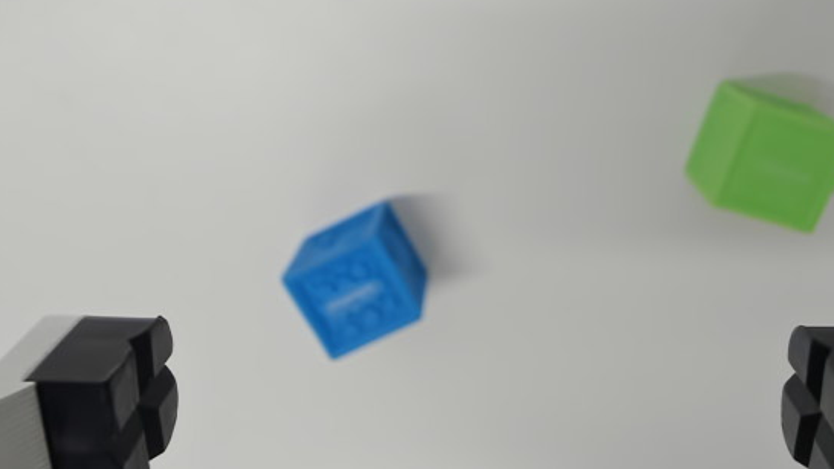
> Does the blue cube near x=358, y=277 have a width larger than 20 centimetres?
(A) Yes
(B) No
(B)
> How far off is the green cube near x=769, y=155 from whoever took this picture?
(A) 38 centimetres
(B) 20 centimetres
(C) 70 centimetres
(A)
